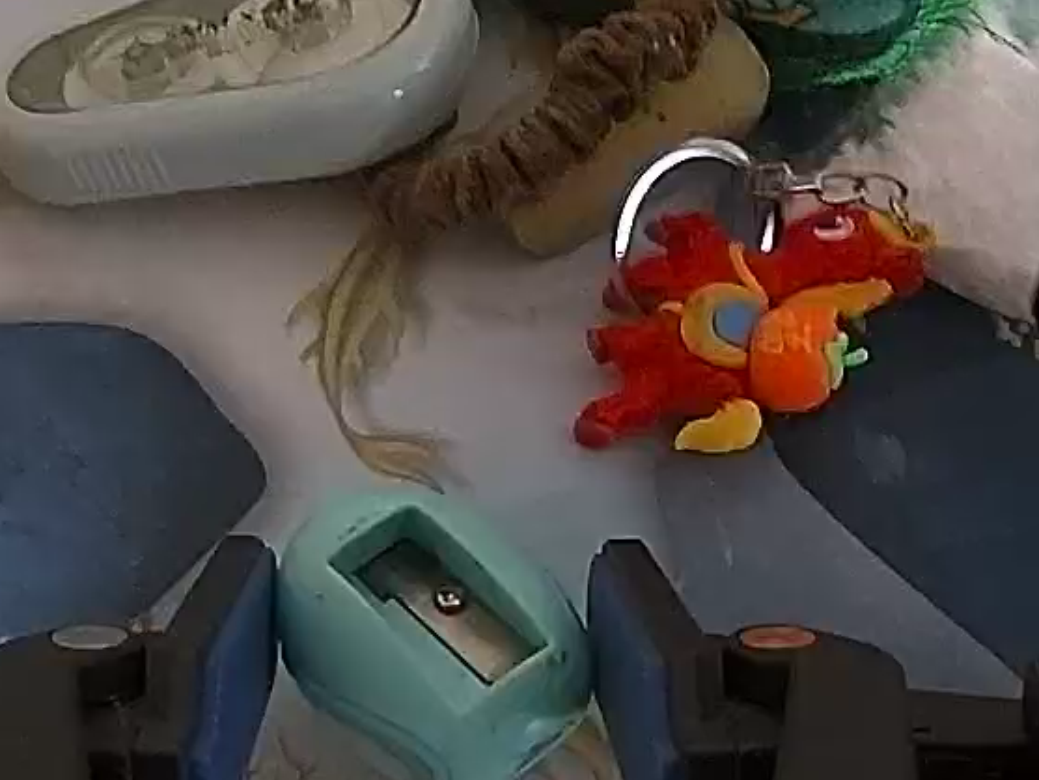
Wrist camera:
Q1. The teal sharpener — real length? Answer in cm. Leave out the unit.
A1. 4

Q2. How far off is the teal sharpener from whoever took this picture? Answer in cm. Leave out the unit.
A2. 14

